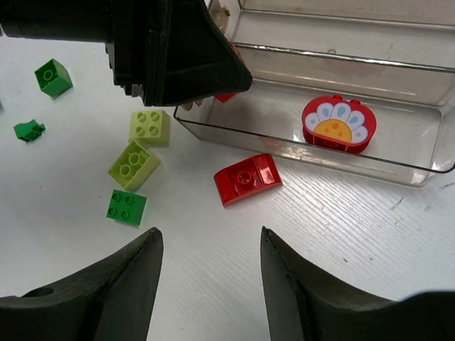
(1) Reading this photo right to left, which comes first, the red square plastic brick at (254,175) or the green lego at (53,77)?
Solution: the red square plastic brick
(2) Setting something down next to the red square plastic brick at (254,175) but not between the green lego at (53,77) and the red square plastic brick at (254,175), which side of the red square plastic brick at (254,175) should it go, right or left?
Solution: right
